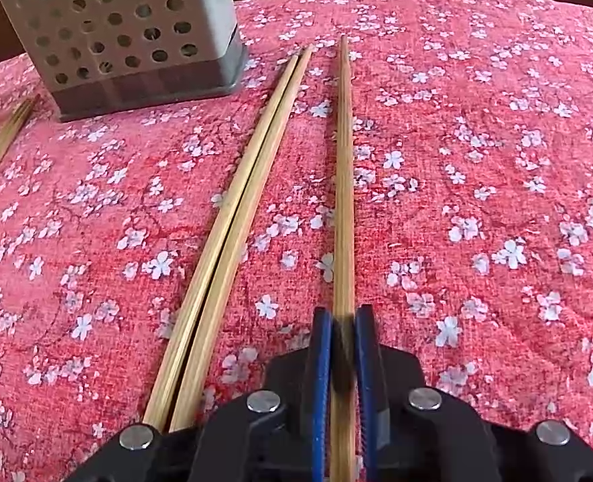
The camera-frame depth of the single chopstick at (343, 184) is 0.16m.
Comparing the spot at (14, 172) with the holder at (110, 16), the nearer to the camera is the holder at (110, 16).
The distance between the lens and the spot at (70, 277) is 0.16m.
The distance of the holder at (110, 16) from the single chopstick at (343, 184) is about 0.15m.
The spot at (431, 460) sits 0.07m from the camera.
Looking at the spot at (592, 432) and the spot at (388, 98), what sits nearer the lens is the spot at (592, 432).
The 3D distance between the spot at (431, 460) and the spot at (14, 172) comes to 0.26m.
